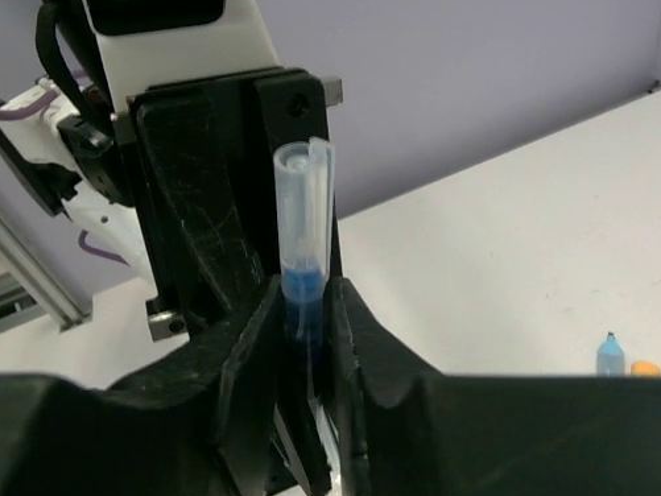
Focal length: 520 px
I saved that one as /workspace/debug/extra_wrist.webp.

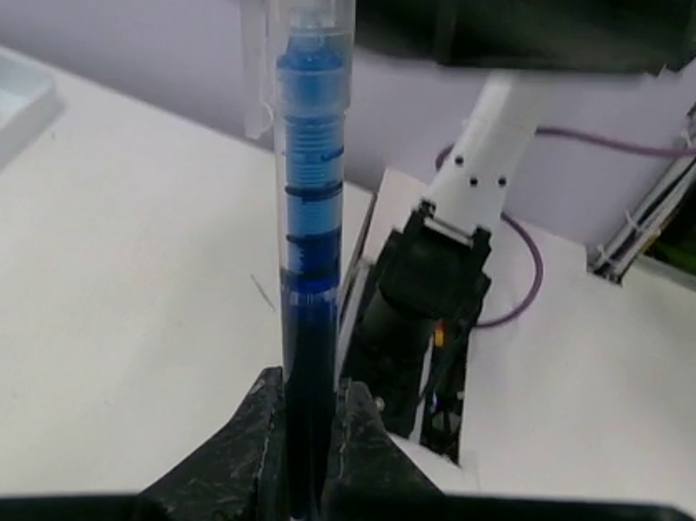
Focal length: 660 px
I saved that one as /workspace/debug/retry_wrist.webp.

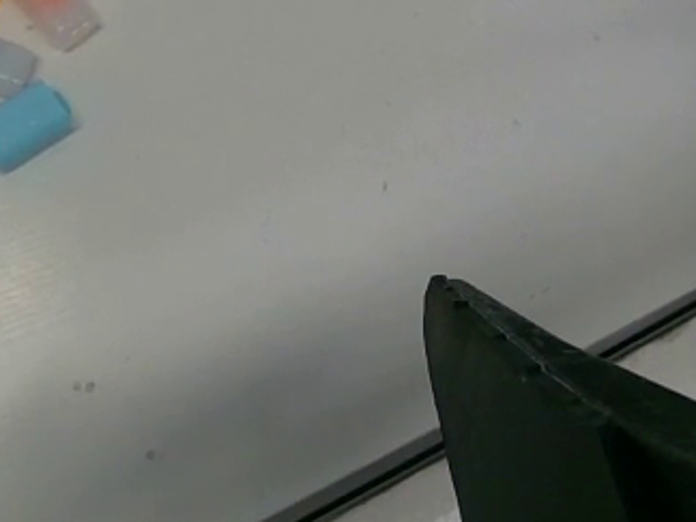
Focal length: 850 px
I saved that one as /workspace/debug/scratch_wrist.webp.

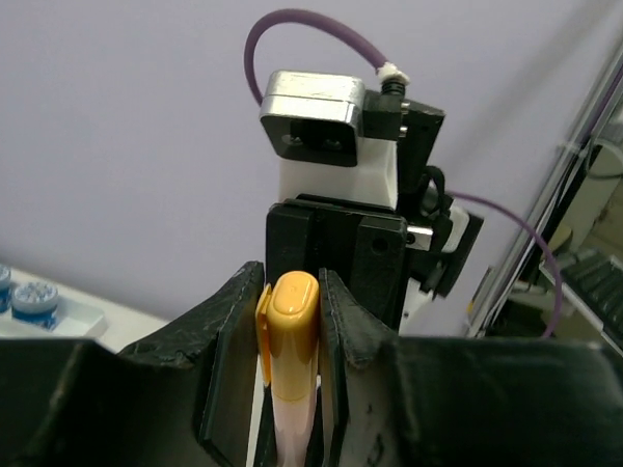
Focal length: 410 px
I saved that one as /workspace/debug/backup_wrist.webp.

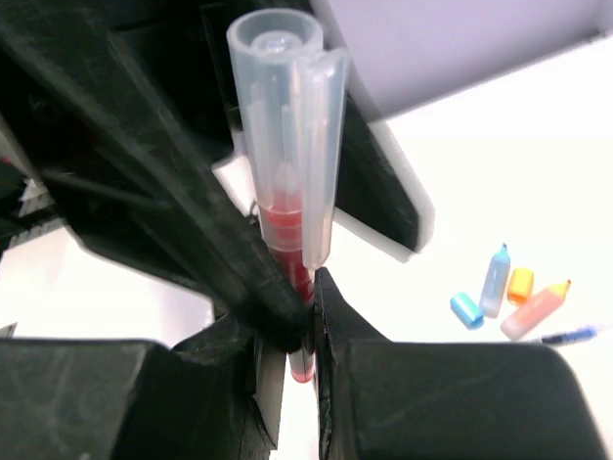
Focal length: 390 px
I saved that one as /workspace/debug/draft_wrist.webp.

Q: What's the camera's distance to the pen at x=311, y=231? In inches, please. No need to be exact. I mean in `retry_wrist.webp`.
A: 4 inches.
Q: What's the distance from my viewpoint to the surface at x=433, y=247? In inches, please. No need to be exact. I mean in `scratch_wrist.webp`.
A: 16 inches.
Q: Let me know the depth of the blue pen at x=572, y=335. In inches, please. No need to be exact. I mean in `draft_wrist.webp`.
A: 17 inches.
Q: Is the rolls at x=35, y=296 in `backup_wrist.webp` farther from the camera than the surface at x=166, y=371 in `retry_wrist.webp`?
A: Yep.
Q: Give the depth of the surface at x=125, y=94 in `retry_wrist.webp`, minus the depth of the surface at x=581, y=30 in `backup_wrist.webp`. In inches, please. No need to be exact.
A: 9 inches.
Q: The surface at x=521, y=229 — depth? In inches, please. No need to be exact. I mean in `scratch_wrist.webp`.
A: 17 inches.
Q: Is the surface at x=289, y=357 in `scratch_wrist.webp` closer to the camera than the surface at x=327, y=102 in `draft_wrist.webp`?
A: Nope.
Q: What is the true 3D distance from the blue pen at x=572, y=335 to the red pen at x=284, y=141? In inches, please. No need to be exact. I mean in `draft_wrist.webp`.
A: 19 inches.
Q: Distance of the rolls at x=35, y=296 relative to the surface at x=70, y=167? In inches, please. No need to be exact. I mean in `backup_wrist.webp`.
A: 10 inches.
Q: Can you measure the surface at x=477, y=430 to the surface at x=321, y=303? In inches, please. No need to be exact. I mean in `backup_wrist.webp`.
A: 3 inches.
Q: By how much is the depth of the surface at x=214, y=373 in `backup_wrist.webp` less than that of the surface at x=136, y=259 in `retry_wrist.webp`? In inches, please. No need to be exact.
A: 20 inches.
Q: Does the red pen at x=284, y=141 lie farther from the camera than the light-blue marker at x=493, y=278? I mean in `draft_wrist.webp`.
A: Nope.
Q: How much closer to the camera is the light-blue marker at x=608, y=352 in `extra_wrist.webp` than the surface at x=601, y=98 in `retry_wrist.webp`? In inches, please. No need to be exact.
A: 8 inches.
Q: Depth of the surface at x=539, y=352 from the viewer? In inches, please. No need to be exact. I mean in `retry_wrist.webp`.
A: 26 inches.
